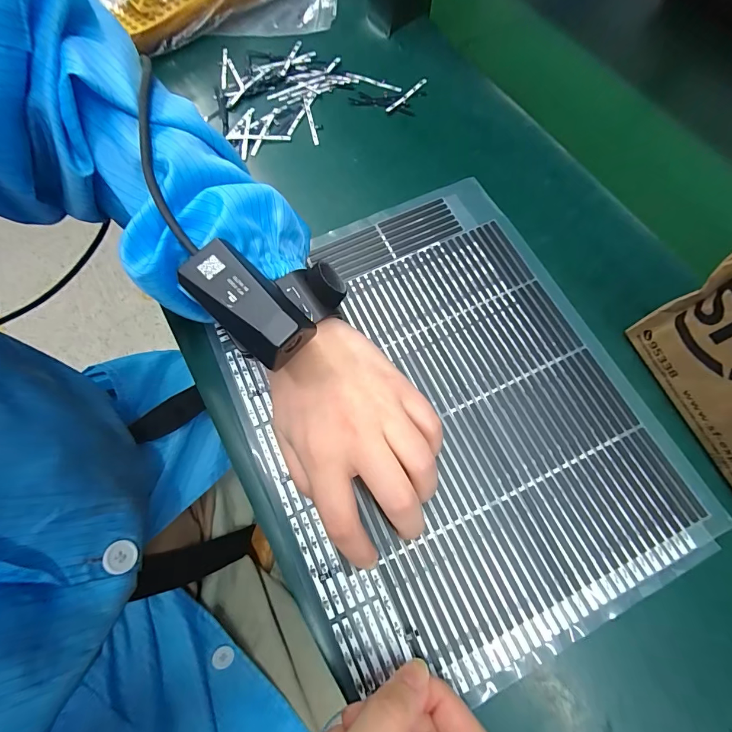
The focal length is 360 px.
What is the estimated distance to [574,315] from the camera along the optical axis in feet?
0.86

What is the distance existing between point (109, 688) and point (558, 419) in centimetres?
39.8

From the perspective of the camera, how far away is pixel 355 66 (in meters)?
0.37

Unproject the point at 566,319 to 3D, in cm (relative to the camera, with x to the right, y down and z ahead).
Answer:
(14.7, -3.4, 26.0)

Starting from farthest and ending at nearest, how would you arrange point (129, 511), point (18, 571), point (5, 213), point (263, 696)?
point (263, 696)
point (129, 511)
point (5, 213)
point (18, 571)

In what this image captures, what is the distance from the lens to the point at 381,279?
0.930 feet

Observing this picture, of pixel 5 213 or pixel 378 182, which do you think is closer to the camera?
pixel 5 213

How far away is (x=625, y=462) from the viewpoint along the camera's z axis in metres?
0.23

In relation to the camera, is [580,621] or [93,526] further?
[93,526]

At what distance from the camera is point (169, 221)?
0.19 meters

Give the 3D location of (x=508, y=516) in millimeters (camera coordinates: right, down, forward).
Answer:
(88, 92, 218)

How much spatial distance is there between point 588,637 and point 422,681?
0.326 feet

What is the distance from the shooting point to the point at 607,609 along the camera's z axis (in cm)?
19.8

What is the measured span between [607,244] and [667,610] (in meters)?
0.25

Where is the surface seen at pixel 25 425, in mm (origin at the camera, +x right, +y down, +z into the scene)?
(-183, 32, 204)

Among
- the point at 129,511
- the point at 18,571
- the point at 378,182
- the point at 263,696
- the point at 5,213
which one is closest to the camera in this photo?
the point at 18,571

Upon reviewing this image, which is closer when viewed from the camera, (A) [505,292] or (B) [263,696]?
(A) [505,292]

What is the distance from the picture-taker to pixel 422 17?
0.38m

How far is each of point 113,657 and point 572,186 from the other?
1.772 feet

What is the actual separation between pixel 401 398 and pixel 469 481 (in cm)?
7.5

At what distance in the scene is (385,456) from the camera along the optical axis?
0.607 ft

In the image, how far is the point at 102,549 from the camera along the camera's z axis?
0.23m

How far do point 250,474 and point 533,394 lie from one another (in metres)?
0.20
